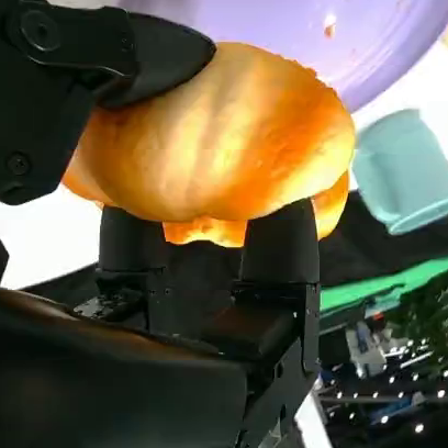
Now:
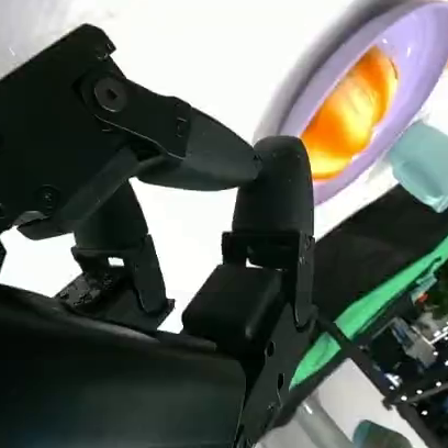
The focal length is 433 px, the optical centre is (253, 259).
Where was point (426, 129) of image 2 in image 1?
[414, 124]
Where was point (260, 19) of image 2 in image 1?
out of view
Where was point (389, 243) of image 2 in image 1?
[354, 248]
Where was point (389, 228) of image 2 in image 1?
[361, 233]
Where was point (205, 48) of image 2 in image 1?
out of view
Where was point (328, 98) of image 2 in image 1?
out of view
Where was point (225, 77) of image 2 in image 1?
out of view
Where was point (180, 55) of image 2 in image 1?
out of view
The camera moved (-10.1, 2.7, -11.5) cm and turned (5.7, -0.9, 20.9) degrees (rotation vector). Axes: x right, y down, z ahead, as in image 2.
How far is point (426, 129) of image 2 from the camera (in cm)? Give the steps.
In image 1: (414, 124)
Lens distortion: small
With the camera's turn undone = (414, 124) rotated by (-5.7, 0.9, -20.9) degrees = (367, 121)
Disparity in x = 367 − 426 = -59 px
Pixels from centre = 367 − 253 = 114 px
Depth = (focal length × move right − pixels from centre × move ahead) / disparity = (433 × (-10.1) − 114 × (-11.5)) / (-59) = (-4373.3 − (-1311)) / (-59) = -3062.3 / (-59) = 51.9 cm
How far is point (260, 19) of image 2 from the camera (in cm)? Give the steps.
In image 1: out of view, so can't triangulate
Depth by eye ≈ 22.1 cm
